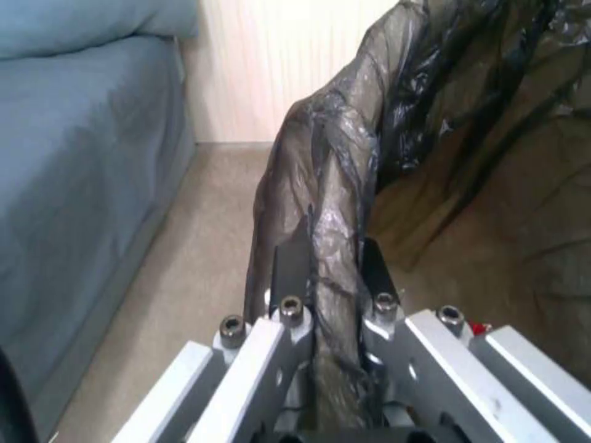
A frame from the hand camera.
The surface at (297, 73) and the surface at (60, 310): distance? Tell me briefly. The distance is about 647 mm.
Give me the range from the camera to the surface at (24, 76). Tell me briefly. Depth: 565 mm.
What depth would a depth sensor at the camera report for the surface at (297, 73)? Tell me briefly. 809 mm from the camera.
